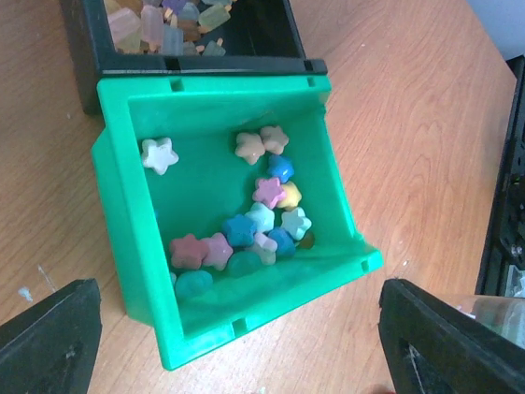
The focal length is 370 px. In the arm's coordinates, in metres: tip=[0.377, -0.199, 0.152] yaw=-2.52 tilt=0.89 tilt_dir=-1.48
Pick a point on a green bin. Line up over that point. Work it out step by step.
Green bin: at (201, 112)
Going straight down, the gripper lands at: (162, 296)
Offset right in the picture ≈ 0.027 m
Offset up in the picture ≈ 0.095 m
Picture right, in the arm's axes = (cos(yaw), sin(yaw)) = (cos(-2.52), sin(-2.52)) = (-0.813, -0.582)
Picture up, in the arm's axes = (-sin(yaw), cos(yaw)) = (0.582, -0.813)
Move = offset right × picture right + offset up × picture up = 0.027 × (-0.813, -0.582) + 0.095 × (0.582, -0.813) = (0.033, -0.093) m
Target = tip + move = (0.377, -0.199) + (0.033, -0.093) = (0.410, -0.292) m
Distance to move = √(0.033² + (-0.093)²) = 0.099 m
Lined up to begin with (within 0.02 m)? 0.099 ≥ 0.02, so no
